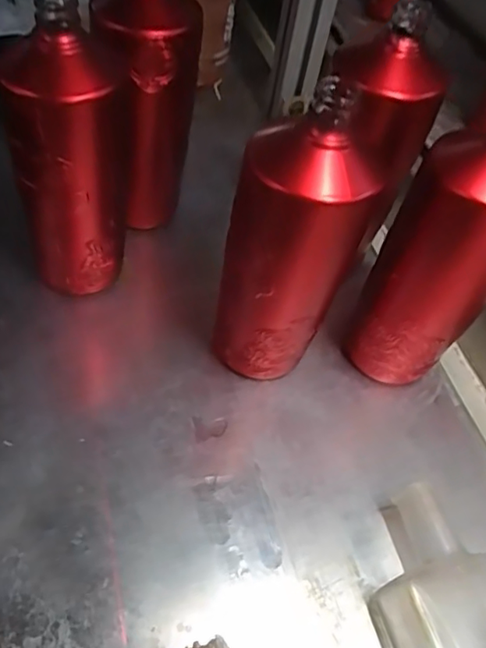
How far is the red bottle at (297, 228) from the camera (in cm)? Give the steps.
Edge pixels: (345, 86), (236, 373)
True span ≈ 20.7 cm
Apparent span = √((345 - 236)² + (373 - 86)²) = 307 px
Focal length ≈ 550 px
Depth = focal length · true span / apparent span = 550 · 20.7 / 307 = 37.1 cm
